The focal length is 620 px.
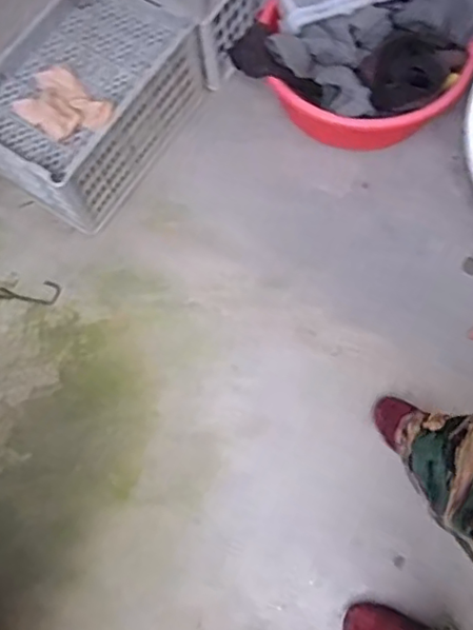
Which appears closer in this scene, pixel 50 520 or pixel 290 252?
pixel 50 520

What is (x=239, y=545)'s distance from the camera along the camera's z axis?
1.161 metres

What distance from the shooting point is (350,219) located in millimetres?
1333

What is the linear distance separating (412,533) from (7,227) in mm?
1024

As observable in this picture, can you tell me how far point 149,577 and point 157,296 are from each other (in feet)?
1.709

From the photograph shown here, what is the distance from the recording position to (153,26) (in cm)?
121.9

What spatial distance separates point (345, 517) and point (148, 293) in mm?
572

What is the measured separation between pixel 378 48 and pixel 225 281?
564 mm

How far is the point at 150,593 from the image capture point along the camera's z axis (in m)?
1.165

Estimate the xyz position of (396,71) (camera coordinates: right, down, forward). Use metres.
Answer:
(0.320, -0.491, 1.198)

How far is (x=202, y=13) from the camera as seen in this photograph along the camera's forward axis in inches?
46.36

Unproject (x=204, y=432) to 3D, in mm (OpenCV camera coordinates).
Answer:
(-63, 224, 1257)

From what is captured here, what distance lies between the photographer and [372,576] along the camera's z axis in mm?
1153

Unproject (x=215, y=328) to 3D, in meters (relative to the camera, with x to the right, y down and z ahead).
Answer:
(-0.044, 0.021, 1.285)

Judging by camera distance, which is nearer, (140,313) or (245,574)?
(245,574)

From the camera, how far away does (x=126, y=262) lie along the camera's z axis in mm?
1314

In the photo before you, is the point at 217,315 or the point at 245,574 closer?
the point at 245,574

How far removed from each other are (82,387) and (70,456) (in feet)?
0.433

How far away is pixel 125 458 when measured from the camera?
1.237 meters

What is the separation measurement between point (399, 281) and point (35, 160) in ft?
2.544

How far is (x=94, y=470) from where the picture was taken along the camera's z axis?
122.7 centimetres
